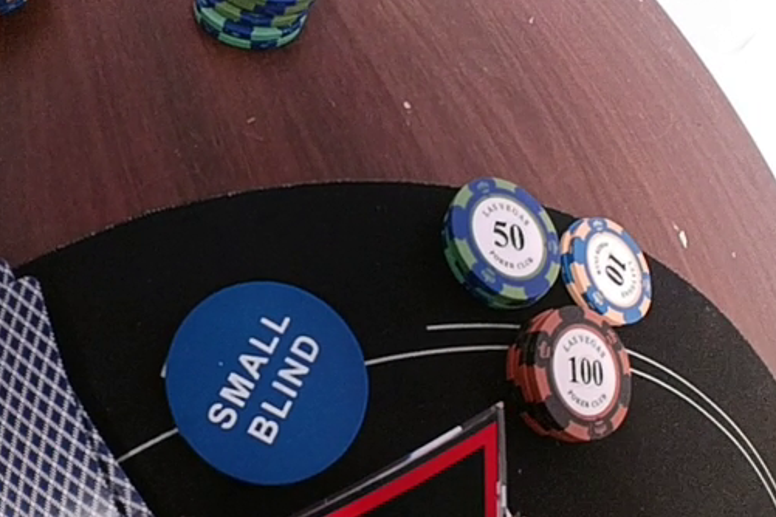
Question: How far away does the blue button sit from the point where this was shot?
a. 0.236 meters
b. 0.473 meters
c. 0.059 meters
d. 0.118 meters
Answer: d.

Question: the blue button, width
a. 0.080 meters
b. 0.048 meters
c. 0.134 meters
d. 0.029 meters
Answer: b.

